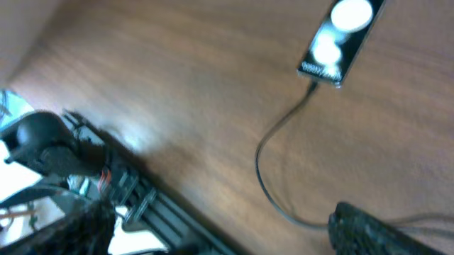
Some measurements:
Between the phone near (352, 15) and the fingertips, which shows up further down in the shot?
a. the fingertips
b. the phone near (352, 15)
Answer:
a
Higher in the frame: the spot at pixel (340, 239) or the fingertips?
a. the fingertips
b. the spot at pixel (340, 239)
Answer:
a
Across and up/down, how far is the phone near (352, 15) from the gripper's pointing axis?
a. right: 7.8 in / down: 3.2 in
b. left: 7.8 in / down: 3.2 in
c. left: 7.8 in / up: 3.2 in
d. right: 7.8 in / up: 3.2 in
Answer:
d
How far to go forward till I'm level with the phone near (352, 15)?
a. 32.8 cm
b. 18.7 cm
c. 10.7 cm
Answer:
a
